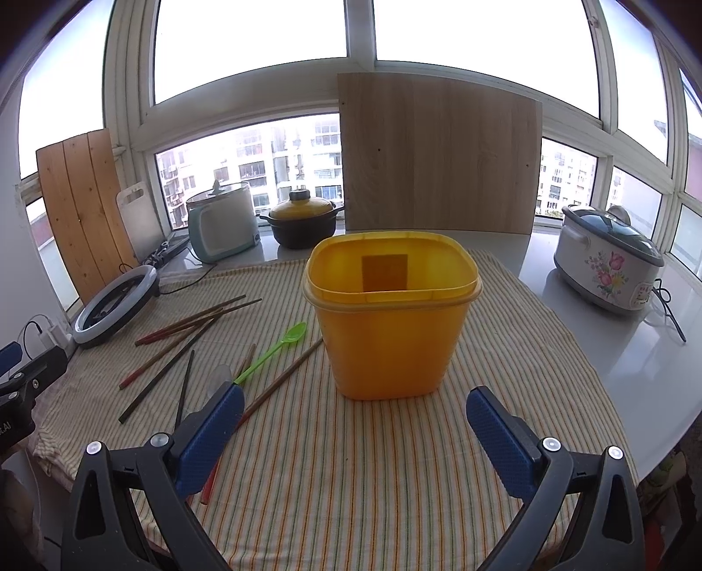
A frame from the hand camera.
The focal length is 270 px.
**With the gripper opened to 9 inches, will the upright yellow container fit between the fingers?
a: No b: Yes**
b

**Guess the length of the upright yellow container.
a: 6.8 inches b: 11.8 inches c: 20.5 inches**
a

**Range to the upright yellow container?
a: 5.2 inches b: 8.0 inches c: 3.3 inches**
b

